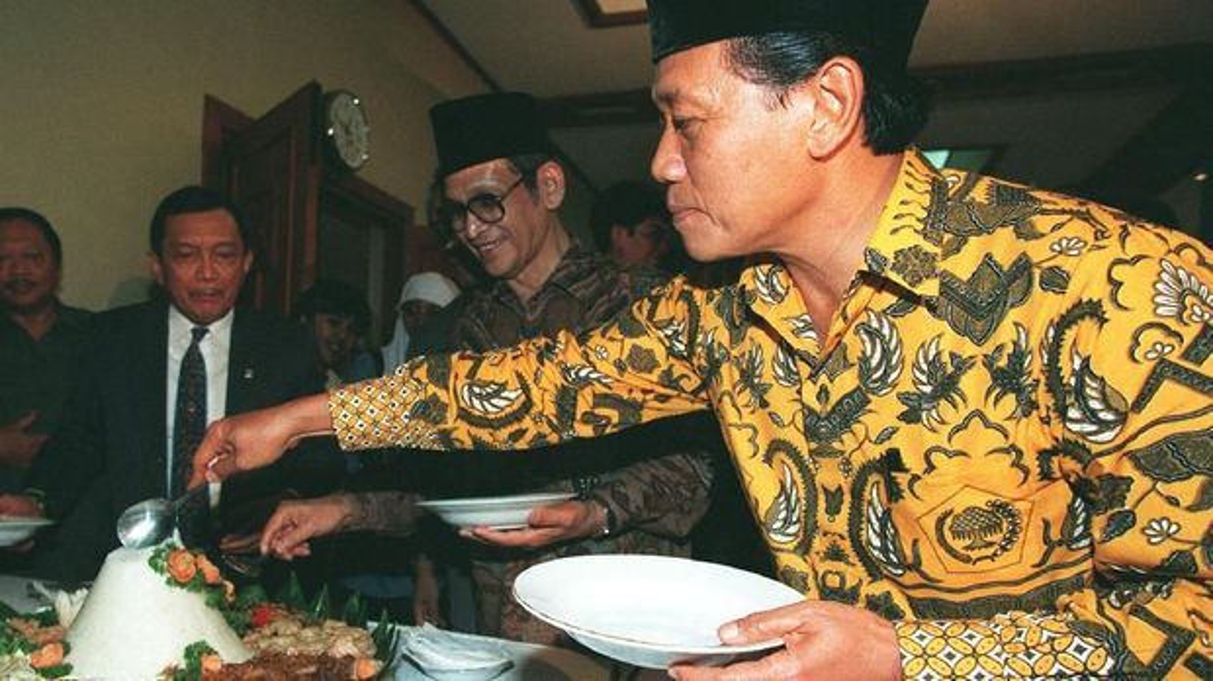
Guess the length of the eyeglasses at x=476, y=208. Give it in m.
Roughly 0.146 m

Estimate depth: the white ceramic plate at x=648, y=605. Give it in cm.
Roughly 120.4 cm

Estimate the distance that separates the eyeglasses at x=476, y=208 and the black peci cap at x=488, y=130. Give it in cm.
Roughly 13.4 cm

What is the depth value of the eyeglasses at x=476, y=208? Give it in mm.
Roughly 1980 mm

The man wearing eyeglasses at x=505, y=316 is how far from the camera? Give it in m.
Roughly 2.013 m

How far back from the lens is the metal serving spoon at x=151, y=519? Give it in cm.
Roughly 145.7 cm

